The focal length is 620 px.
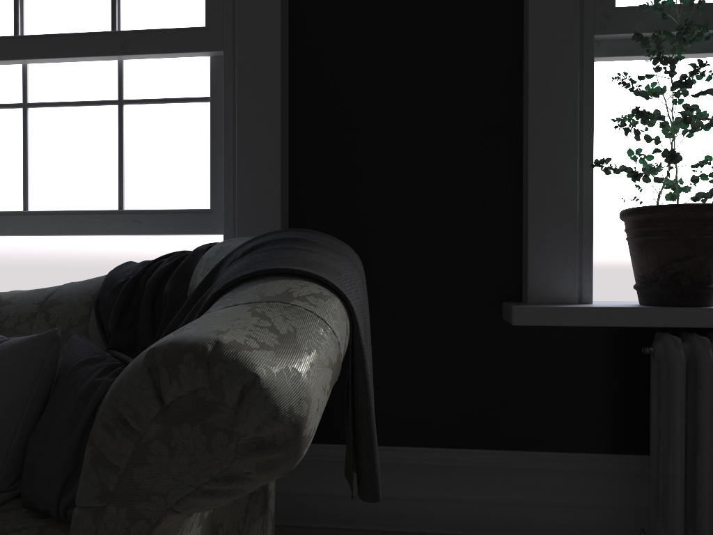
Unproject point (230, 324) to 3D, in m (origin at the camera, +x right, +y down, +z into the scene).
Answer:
(-0.19, 0.07, 0.91)

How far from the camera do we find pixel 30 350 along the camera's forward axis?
5.11 feet

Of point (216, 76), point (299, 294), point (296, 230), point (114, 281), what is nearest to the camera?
point (299, 294)

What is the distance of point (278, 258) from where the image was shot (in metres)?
1.25

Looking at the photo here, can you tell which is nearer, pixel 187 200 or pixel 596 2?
pixel 596 2

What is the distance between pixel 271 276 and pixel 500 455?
1612 millimetres

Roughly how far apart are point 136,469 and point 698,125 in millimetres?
2025

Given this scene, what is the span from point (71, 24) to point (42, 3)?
15cm

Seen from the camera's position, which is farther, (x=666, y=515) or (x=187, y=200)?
(x=187, y=200)

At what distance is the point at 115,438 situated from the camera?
85 cm

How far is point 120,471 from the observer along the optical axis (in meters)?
0.85

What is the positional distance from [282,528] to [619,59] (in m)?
2.25

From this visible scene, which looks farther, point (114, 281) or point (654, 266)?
point (654, 266)

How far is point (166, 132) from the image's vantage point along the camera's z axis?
2.55 m

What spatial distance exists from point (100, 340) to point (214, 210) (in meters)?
0.83

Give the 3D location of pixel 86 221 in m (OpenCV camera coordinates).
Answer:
(-1.12, -0.24, 2.57)

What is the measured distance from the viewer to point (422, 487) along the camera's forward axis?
245cm

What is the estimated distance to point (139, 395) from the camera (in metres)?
0.83

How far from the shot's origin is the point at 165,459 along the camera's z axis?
0.84m

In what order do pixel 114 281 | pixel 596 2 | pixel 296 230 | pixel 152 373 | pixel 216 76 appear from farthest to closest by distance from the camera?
pixel 216 76 → pixel 596 2 → pixel 114 281 → pixel 296 230 → pixel 152 373

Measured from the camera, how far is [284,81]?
8.00ft

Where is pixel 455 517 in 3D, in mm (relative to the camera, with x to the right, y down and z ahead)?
(388, 932, 2417)

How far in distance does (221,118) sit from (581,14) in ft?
4.72
